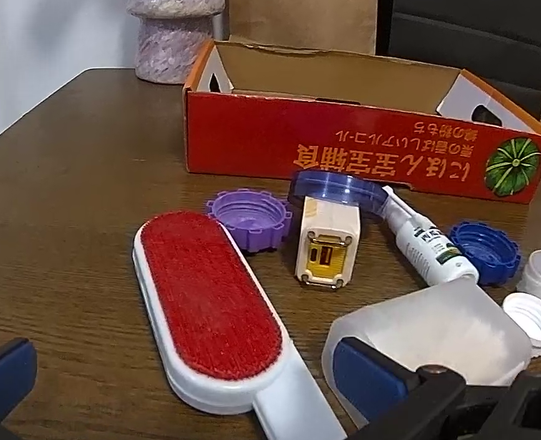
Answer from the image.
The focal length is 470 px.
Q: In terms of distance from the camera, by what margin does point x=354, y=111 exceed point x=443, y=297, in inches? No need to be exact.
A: 5 in
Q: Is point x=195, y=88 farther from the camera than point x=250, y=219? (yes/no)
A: yes
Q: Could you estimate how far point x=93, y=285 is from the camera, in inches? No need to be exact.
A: 10 in
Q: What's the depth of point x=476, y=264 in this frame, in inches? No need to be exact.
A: 11 in
